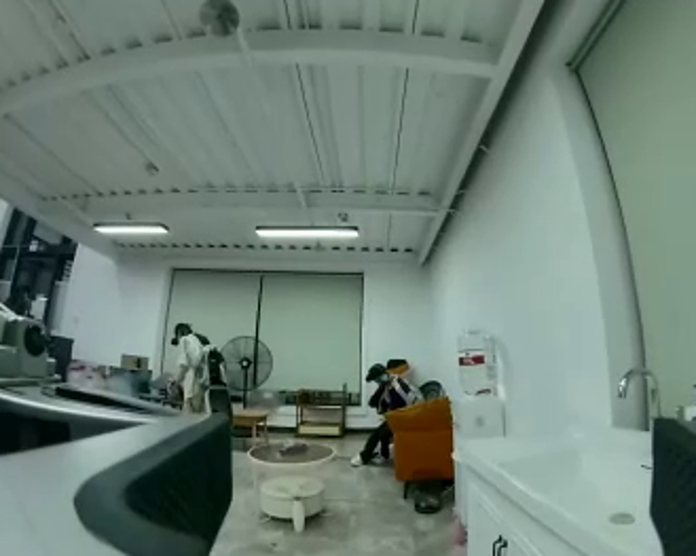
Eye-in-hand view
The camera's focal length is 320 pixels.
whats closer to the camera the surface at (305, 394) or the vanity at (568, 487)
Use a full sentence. In the comparison between the surface at (305, 394) and the vanity at (568, 487), the closer to the camera is the vanity at (568, 487).
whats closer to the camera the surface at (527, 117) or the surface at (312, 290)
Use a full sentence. In the comparison between the surface at (527, 117) and the surface at (312, 290), the closer to the camera is the surface at (527, 117).
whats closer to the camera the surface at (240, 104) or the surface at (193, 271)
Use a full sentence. In the comparison between the surface at (240, 104) and the surface at (193, 271), the closer to the camera is the surface at (240, 104).
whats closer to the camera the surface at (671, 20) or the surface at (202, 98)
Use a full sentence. In the comparison between the surface at (671, 20) and the surface at (202, 98), the closer to the camera is the surface at (671, 20).
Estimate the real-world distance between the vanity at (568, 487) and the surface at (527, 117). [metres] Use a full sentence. The 3D distance between the vanity at (568, 487) and the surface at (527, 117) comes to 1.73 m.
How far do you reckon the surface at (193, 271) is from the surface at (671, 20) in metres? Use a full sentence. Going straight from the surface at (193, 271) to the surface at (671, 20) covers 5.78 m.
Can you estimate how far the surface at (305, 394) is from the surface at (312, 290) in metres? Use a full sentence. Measured in 3D, the distance from the surface at (312, 290) to the surface at (305, 394) is 1.49 m.
